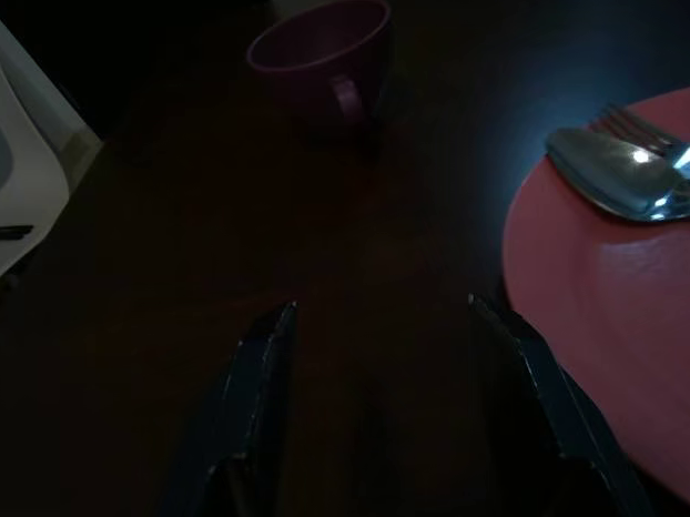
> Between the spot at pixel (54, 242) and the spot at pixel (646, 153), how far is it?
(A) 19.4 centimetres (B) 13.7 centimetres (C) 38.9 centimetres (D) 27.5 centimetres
(C) 38.9 centimetres
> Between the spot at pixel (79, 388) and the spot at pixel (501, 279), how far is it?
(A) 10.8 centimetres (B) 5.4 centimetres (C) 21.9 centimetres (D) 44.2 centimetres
(C) 21.9 centimetres
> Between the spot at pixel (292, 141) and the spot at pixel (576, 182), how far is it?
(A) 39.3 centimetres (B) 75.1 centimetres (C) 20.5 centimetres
(C) 20.5 centimetres
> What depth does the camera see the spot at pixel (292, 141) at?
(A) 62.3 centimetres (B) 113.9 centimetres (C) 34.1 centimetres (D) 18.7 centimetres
(C) 34.1 centimetres
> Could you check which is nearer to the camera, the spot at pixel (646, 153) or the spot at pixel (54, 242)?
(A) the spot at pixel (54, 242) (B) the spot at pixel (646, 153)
(B) the spot at pixel (646, 153)
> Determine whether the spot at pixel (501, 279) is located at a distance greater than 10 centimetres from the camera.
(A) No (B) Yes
(B) Yes
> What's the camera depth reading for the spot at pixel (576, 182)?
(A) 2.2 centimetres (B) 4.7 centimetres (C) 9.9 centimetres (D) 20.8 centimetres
(D) 20.8 centimetres
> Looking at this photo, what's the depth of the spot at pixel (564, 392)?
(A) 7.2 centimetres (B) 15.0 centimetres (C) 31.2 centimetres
(A) 7.2 centimetres
